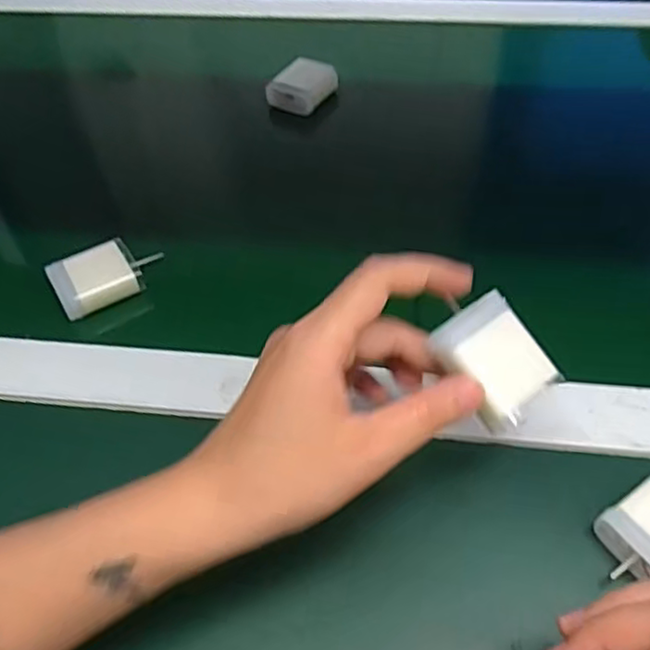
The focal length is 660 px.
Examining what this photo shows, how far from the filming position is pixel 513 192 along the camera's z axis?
7.949 feet

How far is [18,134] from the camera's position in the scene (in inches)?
70.79

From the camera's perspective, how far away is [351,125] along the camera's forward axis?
7.829 feet

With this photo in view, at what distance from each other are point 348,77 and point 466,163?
51.6 cm

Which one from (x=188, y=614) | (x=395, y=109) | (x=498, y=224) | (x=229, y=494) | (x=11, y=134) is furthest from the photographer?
(x=498, y=224)

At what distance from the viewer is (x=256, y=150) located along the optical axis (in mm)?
2093

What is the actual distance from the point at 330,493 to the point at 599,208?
7.755 ft

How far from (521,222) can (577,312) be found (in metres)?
0.451

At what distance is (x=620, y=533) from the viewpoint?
296mm

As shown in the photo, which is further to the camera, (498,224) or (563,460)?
(498,224)

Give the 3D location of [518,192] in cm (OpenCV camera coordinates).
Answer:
(70.5, -48.3, 241.6)

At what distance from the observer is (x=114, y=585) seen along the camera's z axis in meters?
0.239

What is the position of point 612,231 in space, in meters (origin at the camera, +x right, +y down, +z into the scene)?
(1.027, -0.336, 2.373)

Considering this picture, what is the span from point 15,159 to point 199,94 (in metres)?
0.541

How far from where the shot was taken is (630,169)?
223.3 centimetres

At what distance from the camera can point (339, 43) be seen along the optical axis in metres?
2.183

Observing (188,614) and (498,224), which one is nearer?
(188,614)

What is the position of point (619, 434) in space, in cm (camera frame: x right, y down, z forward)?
(15.2, 5.7, 34.2)

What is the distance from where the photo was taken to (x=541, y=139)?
229.1 cm

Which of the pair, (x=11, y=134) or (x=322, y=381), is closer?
(x=322, y=381)

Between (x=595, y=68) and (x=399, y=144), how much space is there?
2.231ft

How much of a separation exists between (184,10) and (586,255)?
6.984ft

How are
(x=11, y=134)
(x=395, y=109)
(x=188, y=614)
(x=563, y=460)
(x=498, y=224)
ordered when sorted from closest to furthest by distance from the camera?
(x=188, y=614) < (x=563, y=460) < (x=11, y=134) < (x=395, y=109) < (x=498, y=224)
